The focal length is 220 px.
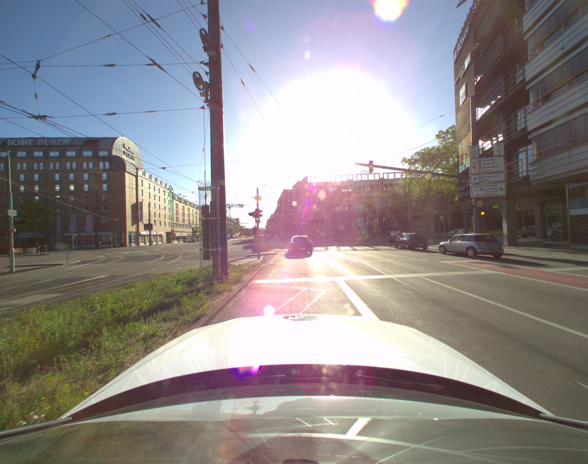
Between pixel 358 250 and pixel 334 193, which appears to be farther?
pixel 334 193

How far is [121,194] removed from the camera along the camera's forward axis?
5567 centimetres

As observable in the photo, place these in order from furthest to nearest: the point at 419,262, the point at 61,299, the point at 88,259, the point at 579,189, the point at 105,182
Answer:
the point at 105,182 > the point at 88,259 > the point at 579,189 > the point at 419,262 > the point at 61,299

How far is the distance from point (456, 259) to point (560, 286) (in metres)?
6.41

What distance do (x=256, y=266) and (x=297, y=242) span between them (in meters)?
6.55

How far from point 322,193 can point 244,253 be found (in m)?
53.1

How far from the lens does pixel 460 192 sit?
24.6m

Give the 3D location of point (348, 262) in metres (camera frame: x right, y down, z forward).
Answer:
(2.59, 1.61, 11.34)

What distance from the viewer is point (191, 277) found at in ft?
25.0

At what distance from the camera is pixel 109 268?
1304 cm

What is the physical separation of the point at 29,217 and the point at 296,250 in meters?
54.4

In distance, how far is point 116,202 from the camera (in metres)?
55.6

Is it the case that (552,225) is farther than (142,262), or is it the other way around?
(552,225)

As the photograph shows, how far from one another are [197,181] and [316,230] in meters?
64.9

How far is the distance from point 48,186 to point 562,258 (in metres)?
87.9

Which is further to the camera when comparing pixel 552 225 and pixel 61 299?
pixel 552 225

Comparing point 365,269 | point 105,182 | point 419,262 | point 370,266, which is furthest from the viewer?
point 105,182

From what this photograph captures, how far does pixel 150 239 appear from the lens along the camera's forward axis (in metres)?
59.5

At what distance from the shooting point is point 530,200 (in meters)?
20.6

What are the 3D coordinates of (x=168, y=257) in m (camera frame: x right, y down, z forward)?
(-11.23, 2.31, 19.06)

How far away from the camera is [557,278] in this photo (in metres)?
6.72

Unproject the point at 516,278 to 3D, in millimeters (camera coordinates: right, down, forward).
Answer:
(6896, 1485, 6943)

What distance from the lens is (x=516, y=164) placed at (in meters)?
17.5
